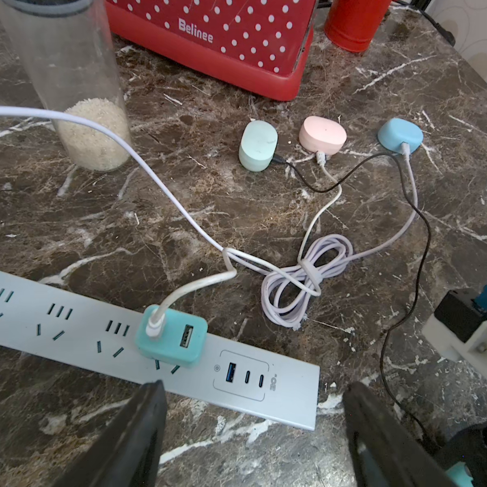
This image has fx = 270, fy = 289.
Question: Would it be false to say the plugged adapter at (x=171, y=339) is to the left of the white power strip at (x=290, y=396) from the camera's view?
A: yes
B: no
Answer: B: no

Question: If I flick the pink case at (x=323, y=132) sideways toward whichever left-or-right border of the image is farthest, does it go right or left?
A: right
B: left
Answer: B: left

